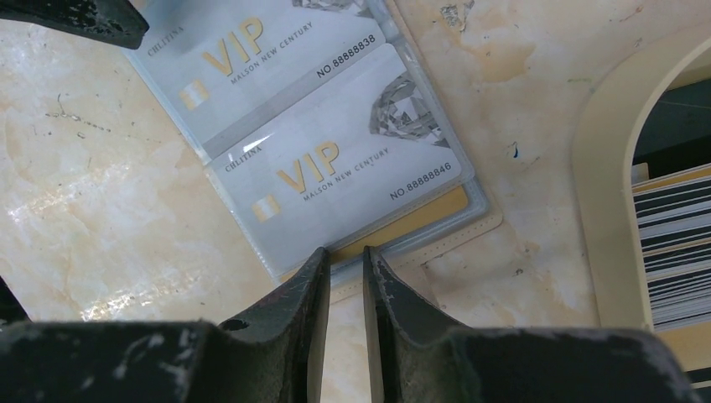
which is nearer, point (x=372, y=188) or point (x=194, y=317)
Point (x=372, y=188).
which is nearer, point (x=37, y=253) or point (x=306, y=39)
Point (x=306, y=39).
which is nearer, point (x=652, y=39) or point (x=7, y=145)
Point (x=652, y=39).
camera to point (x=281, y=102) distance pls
About 15.3 cm.
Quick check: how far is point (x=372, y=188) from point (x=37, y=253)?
About 18.4 cm.
